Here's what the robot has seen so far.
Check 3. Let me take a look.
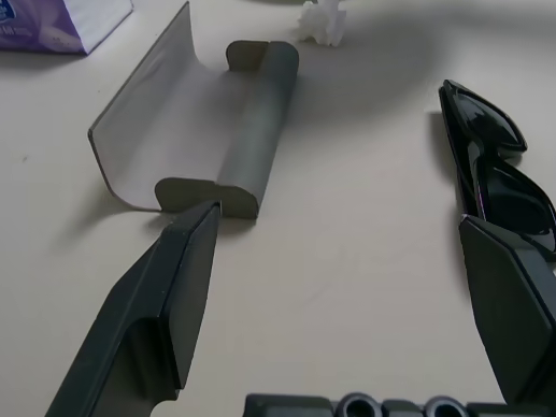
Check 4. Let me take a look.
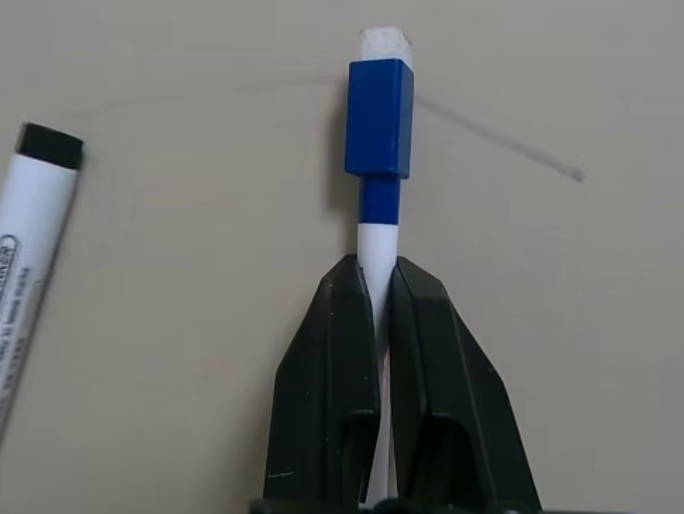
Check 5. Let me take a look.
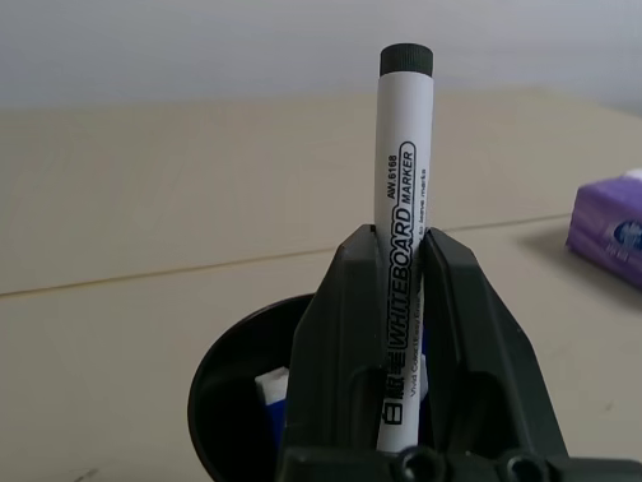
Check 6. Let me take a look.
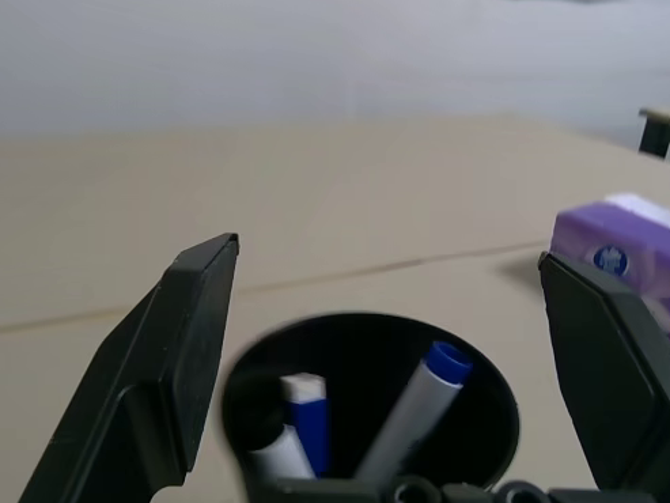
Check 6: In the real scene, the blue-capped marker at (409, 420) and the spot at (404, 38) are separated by 115.1 centimeters, point to point.
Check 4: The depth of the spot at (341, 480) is 7.4 centimeters.
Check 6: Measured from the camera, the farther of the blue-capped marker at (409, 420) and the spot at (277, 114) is the spot at (277, 114).
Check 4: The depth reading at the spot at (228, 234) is 13.4 centimeters.
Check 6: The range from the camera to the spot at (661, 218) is 41.6 centimeters.
